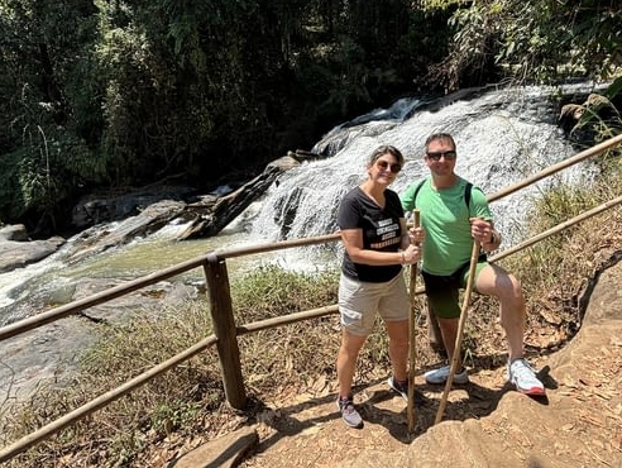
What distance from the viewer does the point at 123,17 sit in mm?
13256

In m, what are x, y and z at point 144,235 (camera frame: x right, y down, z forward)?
(-3.53, 0.02, 9.89)

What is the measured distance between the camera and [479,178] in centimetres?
718

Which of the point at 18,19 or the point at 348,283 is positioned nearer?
the point at 348,283

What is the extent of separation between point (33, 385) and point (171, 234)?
5.72m

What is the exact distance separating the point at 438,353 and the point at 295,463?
132 cm

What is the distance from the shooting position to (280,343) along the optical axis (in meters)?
3.58

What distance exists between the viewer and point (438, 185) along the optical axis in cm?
260

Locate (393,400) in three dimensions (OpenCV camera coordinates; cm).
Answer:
(56, 110, 302)

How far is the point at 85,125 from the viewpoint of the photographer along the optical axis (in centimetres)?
1392

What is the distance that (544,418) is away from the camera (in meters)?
2.33

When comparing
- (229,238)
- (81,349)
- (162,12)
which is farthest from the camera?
(162,12)

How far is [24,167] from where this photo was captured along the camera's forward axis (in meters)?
13.0

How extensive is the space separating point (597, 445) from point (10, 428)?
3606 mm

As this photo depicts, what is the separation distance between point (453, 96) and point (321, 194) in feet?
16.8

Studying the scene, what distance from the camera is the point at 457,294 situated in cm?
278

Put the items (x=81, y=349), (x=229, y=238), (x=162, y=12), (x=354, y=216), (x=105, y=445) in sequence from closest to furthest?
1. (x=354, y=216)
2. (x=105, y=445)
3. (x=81, y=349)
4. (x=229, y=238)
5. (x=162, y=12)

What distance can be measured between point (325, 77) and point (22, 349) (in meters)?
12.3

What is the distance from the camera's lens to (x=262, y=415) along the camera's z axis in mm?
3083

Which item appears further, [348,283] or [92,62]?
[92,62]

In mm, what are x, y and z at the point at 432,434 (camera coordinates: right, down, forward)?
(569, 920, 2096)

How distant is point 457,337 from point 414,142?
699cm

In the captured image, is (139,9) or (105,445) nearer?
(105,445)
